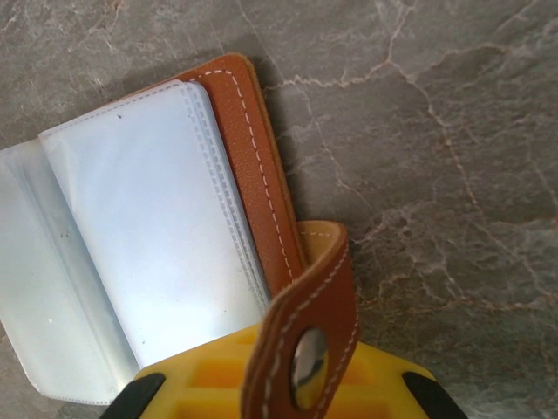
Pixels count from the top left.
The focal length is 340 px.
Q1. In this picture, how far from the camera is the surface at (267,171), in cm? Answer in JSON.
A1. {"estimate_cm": 7.7}

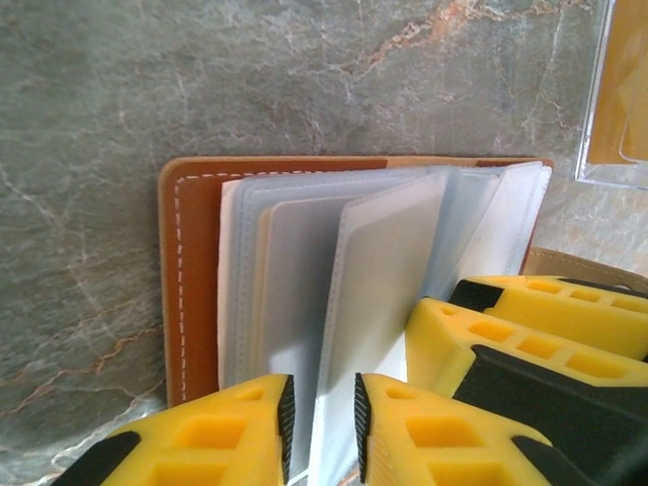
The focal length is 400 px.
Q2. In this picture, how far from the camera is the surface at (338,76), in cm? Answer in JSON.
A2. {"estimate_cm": 9.2}

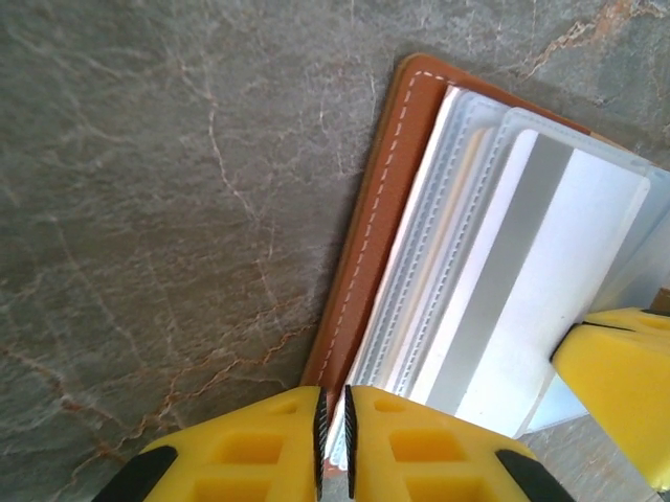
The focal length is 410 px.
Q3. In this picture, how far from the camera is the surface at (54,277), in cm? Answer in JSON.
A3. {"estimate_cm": 6.0}

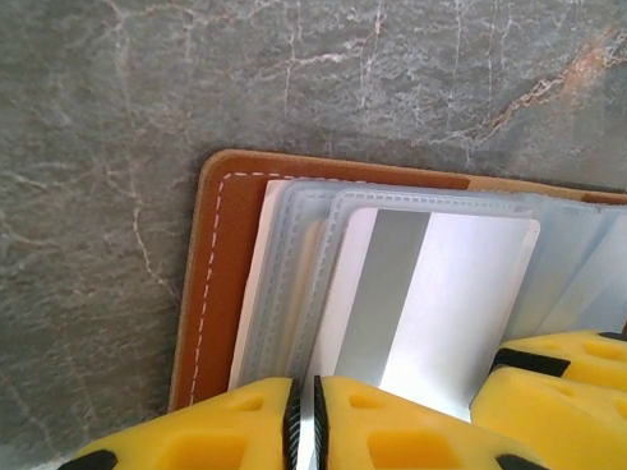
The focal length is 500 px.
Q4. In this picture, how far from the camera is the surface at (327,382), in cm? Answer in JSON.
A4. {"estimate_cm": 8.7}

